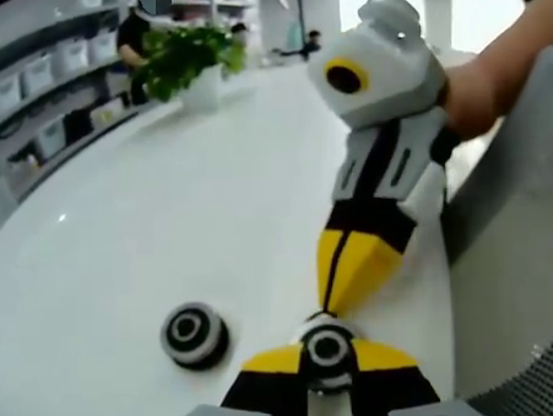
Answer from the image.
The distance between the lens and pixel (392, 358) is 79 mm.
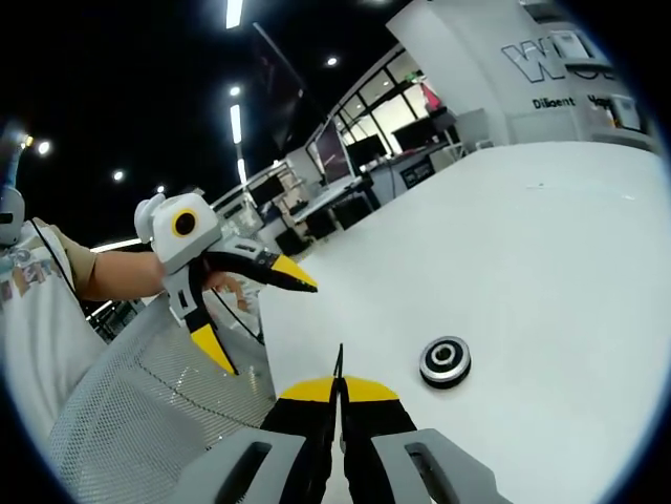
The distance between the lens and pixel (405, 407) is 144 mm.
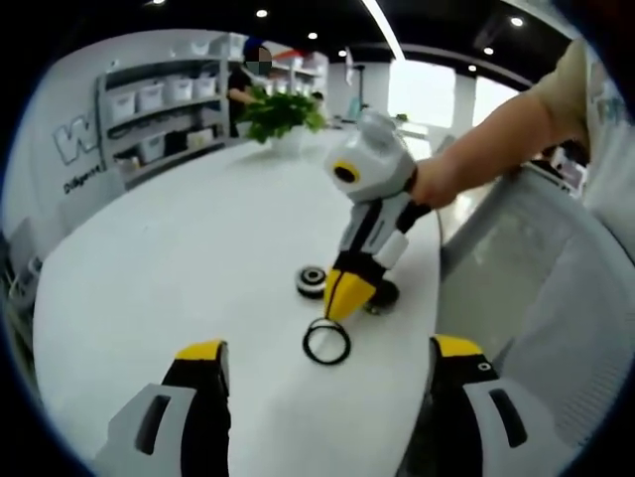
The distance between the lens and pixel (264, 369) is 168 mm.
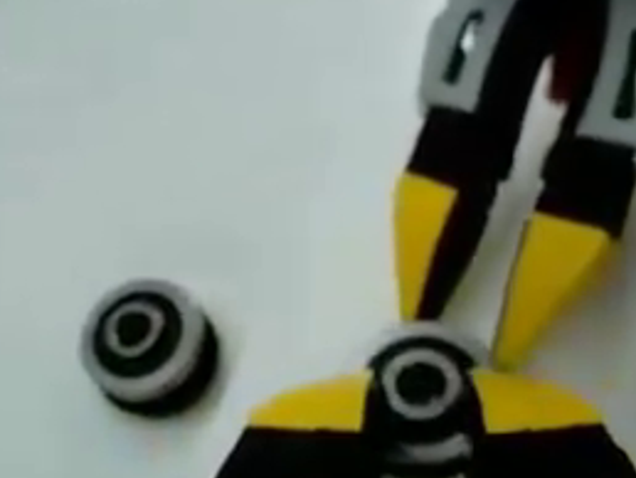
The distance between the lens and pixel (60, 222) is 219 mm.
